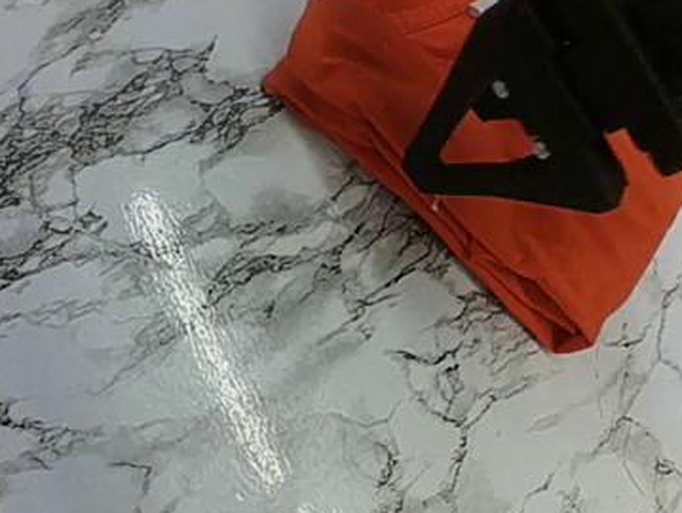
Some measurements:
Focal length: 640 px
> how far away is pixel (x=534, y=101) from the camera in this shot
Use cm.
around 18.0 cm
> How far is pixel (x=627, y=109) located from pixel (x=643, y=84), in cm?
around 1.0 cm
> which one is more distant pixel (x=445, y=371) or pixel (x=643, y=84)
pixel (x=445, y=371)
